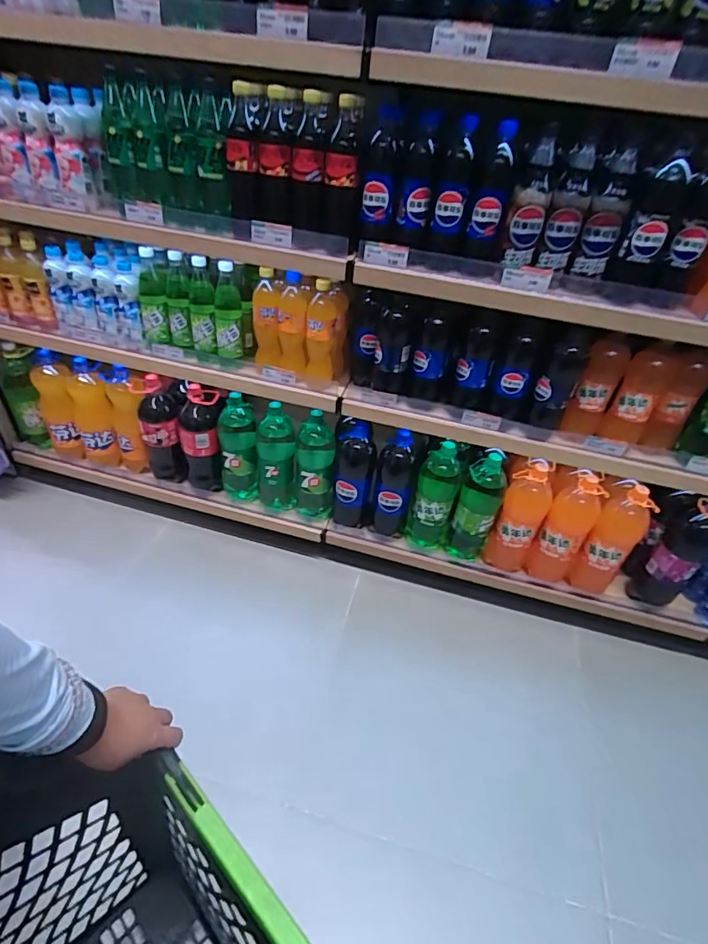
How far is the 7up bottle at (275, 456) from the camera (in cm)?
127.6
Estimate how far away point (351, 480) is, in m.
1.167
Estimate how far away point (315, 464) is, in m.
1.205
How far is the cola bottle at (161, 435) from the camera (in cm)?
131.2
